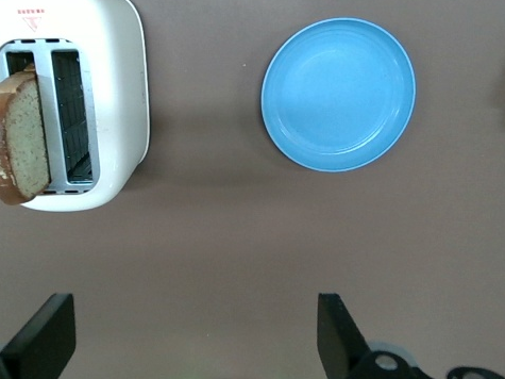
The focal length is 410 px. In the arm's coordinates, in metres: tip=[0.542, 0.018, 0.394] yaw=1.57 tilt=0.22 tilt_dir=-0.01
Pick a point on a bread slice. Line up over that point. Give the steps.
Bread slice: at (11, 117)
Going straight down, the gripper lands at: (215, 102)
Gap right in the image ≈ -0.161 m
Gap up in the image ≈ 0.035 m (measured parallel to the ground, though from here the point appears below the landing spot)
Image right, in the arm's axes = (cos(yaw), sin(yaw)) = (cos(1.57), sin(1.57)) = (0.001, 1.000)
Image up, in the arm's axes = (-sin(yaw), cos(yaw)) = (-1.000, 0.001)
Move = gap right * image right + gap up * image up = -0.161 * (0.001, 1.000) + 0.035 * (-1.000, 0.001) = (-0.035, -0.161) m
Goal = tip + move = (0.542, 0.018) + (-0.035, -0.161) = (0.507, -0.143) m
Distance to move = sqrt((-0.035)^2 + (-0.161)^2) = 0.165 m
Lined up to begin with (within 0.02 m)? 0.165 >= 0.02, so no
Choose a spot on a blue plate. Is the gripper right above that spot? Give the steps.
Blue plate: at (339, 85)
Going straight down, the gripper lands at: (215, 102)
Gap right in the image ≈ 0.164 m
Gap up in the image ≈ 0.018 m
Image right, in the arm's axes = (cos(yaw), sin(yaw)) = (cos(1.57), sin(1.57)) = (0.001, 1.000)
Image up, in the arm's axes = (-sin(yaw), cos(yaw)) = (-1.000, 0.001)
Move = gap right * image right + gap up * image up = 0.164 * (0.001, 1.000) + 0.018 * (-1.000, 0.001) = (-0.018, 0.164) m
Goal = tip + move = (0.542, 0.018) + (-0.018, 0.164) = (0.524, 0.182) m
Distance to move = sqrt((-0.018)^2 + 0.164^2) = 0.165 m
Lined up (within 0.02 m)? 0.165 >= 0.02, so no
